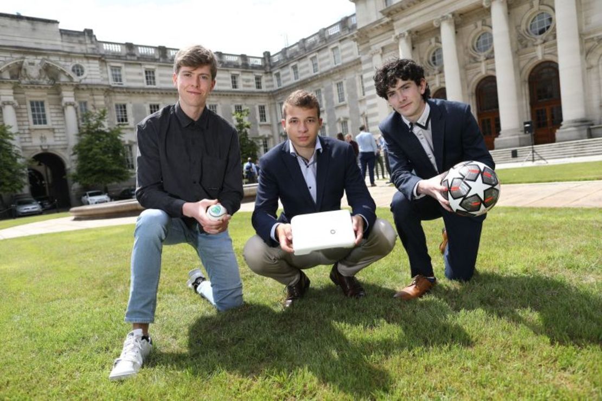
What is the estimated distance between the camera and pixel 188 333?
301 cm

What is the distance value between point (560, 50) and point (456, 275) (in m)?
23.4

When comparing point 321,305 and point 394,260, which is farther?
point 394,260

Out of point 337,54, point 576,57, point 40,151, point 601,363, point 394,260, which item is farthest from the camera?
point 337,54

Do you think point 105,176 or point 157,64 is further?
point 157,64

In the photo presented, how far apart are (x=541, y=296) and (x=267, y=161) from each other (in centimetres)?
236

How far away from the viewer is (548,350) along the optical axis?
2.16 meters

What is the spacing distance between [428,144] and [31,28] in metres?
41.9

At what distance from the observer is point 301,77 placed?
46.4 m

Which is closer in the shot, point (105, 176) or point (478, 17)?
point (478, 17)

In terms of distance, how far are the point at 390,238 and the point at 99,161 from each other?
3600 cm

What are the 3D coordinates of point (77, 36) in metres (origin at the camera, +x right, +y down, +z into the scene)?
(-20.55, -15.07, 36.84)

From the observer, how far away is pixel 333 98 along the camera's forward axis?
42.3 m

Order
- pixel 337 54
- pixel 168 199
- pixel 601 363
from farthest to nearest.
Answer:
1. pixel 337 54
2. pixel 168 199
3. pixel 601 363

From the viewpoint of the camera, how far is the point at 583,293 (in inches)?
112

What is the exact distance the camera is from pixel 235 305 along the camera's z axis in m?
3.41

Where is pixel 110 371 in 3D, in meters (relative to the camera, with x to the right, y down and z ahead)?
(-1.18, 1.06, 2.49)

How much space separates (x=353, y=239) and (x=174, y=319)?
169 centimetres

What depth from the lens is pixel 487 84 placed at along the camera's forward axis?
2673 centimetres

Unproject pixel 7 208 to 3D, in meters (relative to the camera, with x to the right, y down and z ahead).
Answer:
(-21.64, 0.62, 29.56)

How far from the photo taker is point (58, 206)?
38.5 meters

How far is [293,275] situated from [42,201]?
39.6m

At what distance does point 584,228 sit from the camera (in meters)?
4.65
